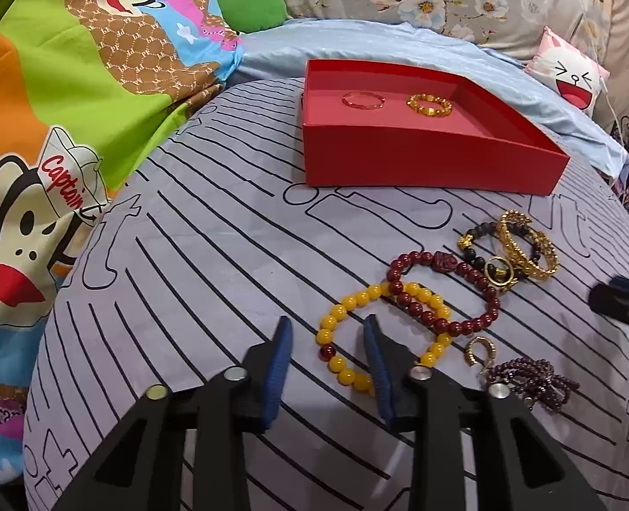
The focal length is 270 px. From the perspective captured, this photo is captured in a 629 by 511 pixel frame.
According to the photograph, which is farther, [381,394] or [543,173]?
[543,173]

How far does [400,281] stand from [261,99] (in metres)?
0.31

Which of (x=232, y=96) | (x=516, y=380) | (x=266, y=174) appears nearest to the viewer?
(x=516, y=380)

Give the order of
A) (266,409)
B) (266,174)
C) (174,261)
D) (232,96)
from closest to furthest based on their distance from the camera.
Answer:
(266,409)
(174,261)
(266,174)
(232,96)

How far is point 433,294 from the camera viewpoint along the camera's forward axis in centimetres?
13.2

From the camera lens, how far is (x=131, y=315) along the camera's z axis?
12.8 centimetres

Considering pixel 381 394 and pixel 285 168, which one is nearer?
pixel 381 394

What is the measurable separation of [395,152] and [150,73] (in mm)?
401

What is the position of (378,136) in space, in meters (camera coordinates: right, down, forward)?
(0.039, -0.074, 0.153)

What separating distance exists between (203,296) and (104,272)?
3.45 inches

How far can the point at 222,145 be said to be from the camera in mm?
235

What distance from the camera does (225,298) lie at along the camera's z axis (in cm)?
13.7

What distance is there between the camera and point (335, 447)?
92 mm

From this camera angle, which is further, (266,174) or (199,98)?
(199,98)

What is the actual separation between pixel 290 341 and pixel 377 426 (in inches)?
2.15

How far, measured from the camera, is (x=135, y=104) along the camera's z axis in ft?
0.82

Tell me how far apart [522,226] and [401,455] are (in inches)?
7.00

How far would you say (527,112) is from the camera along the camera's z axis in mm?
398

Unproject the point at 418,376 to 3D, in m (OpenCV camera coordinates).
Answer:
(0.032, 0.037, 0.072)

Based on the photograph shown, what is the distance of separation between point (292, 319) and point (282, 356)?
0.04 meters

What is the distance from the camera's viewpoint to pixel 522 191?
0.18 meters

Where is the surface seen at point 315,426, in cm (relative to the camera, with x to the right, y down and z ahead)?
(0.0, 7.4, 9.9)

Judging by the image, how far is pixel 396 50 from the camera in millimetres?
443
